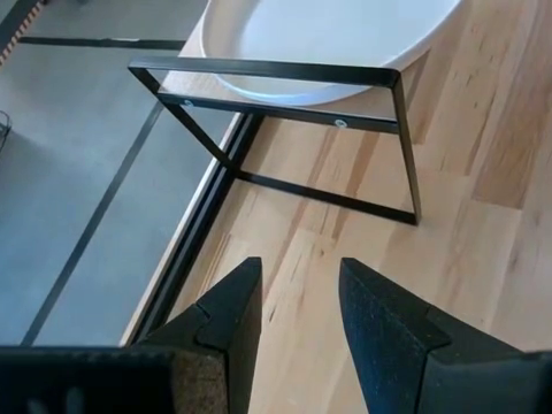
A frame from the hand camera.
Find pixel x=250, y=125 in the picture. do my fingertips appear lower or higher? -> lower
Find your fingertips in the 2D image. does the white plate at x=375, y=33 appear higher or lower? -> higher
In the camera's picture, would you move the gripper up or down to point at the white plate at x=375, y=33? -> up
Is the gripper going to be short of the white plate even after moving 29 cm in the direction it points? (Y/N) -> N
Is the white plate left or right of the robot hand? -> right
